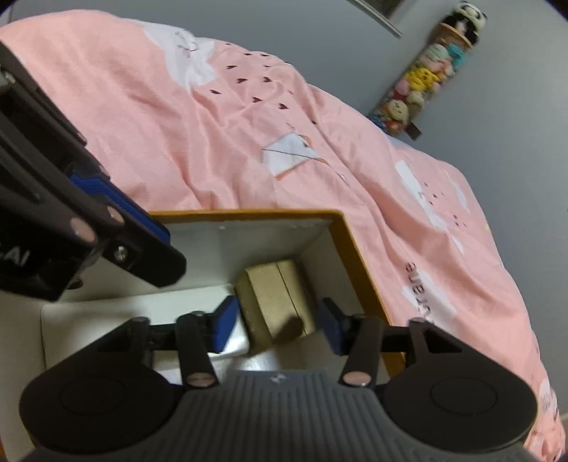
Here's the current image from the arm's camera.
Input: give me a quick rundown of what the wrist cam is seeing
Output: The camera looks into an open, white-lined box with a brownish-orange rim, holding a small gold-tan block and some white pieces. Black gripper parts show along the bottom and left edges. Behind the box is rumpled pink fabric with dark and pale printed patches, and a cluster of colorful plush-looking toys sits in the upper right against a grey wall.
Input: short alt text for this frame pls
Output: Gripper over an open box beside pink fabric
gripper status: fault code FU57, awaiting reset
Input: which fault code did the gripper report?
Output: FU57
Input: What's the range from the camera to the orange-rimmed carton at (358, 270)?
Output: About 156 mm.
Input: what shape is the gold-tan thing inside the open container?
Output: Boxy, like a rectangular block
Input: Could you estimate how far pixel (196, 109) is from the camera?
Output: About 267 mm.
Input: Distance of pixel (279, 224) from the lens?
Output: About 160 mm.
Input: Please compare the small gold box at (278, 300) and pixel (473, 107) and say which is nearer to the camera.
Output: The small gold box at (278, 300).
